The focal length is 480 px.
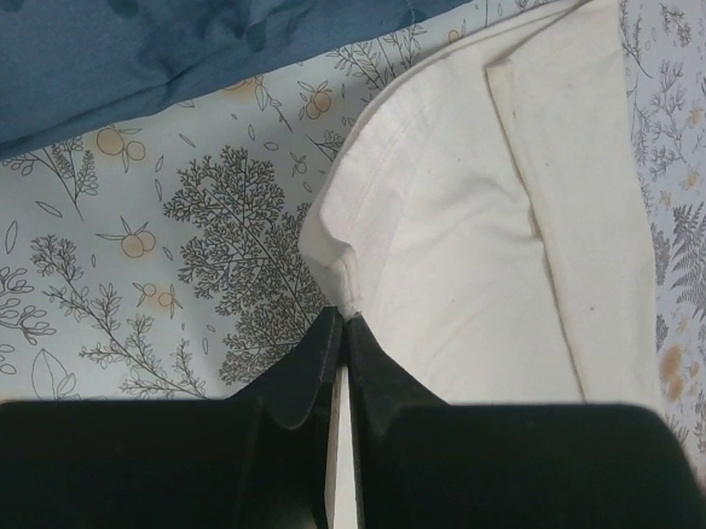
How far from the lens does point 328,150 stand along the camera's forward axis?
259mm

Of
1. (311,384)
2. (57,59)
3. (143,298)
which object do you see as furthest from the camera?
(143,298)

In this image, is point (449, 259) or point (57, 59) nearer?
point (57, 59)

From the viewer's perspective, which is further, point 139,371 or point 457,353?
point 457,353

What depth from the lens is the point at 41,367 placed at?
0.21 metres

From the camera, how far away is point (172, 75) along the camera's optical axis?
0.657 ft

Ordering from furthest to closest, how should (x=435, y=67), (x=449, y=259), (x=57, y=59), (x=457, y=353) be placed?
(x=457, y=353), (x=449, y=259), (x=435, y=67), (x=57, y=59)

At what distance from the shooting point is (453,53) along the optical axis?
0.912ft

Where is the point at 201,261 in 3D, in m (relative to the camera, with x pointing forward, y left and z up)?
(0.236, 0.076, 0.002)

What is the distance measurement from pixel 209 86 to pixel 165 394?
15.3 cm

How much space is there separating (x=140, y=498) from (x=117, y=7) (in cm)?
21.0

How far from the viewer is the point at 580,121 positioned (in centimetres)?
34.4

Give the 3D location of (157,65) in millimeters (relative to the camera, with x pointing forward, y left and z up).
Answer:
(197, 82, 84)

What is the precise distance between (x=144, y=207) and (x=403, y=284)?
0.15m

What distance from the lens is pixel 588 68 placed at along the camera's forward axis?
13.31 inches

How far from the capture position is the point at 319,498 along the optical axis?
6.2 centimetres

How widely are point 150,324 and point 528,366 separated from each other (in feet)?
0.90

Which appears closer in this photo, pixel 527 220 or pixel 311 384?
pixel 311 384

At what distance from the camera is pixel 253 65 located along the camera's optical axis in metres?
0.22

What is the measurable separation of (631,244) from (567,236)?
87mm

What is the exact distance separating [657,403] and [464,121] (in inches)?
15.31

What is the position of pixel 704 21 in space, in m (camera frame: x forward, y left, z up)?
(0.408, -0.302, 0.210)

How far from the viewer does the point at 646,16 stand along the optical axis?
0.37 meters
